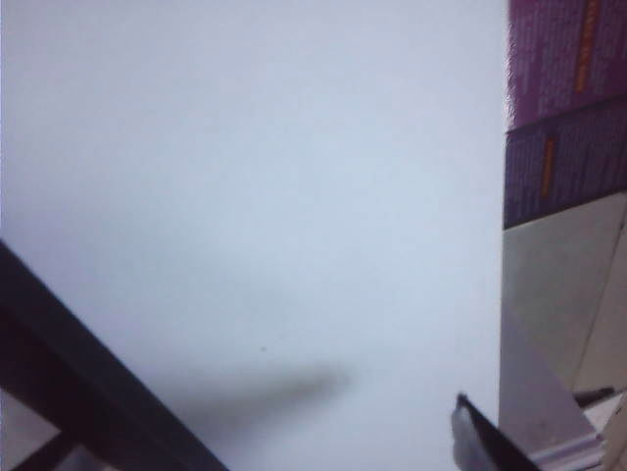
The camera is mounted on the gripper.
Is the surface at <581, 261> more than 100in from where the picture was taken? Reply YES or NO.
NO

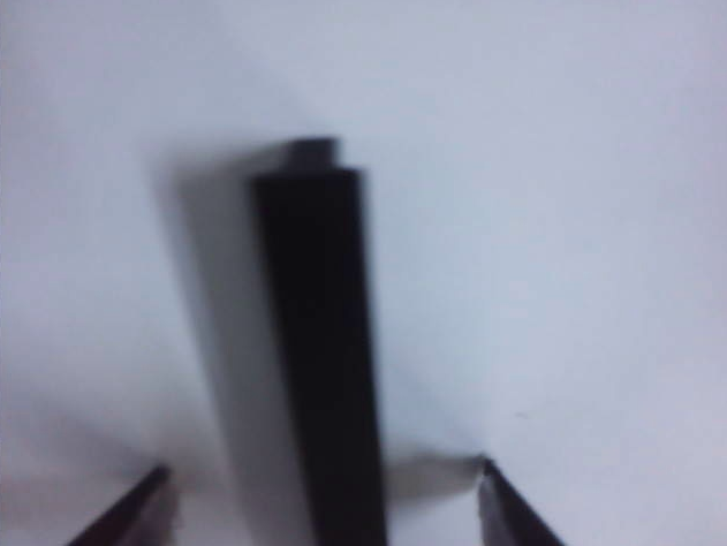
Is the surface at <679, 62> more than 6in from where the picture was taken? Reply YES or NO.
NO

